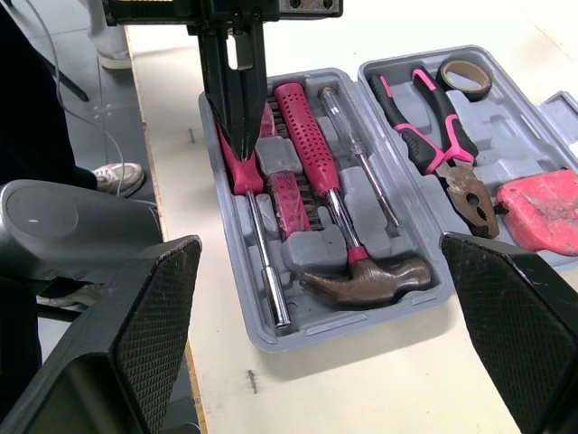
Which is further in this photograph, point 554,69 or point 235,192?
point 554,69

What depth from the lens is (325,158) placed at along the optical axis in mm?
240

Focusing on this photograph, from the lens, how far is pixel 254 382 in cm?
18.8

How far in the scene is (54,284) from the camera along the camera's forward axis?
0.322 metres

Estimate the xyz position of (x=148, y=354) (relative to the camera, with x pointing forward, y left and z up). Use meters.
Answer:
(0.067, 0.026, -0.025)

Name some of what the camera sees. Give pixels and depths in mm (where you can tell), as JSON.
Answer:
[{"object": "hammer", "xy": [361, 272], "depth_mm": 203}, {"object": "clear screwdriver", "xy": [352, 136]}, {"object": "tape roll", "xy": [465, 76], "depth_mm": 294}, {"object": "pink-handled pliers", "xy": [459, 139], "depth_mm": 251}, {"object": "pink-handled driver", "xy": [239, 173], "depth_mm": 229}, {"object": "pink tape measure", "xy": [542, 208], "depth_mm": 218}]

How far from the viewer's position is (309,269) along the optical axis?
0.687ft

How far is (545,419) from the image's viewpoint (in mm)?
64

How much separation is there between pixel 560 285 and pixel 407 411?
143 mm

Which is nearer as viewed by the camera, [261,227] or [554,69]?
[261,227]

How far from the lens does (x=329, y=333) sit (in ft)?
0.619

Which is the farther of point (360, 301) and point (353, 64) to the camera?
point (353, 64)

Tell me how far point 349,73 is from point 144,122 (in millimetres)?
175

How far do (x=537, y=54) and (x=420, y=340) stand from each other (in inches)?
11.66

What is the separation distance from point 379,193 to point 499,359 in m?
0.165

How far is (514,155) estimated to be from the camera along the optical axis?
0.251m

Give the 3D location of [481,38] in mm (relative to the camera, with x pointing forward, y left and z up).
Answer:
(328, -186, 176)

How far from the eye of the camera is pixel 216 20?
168 mm
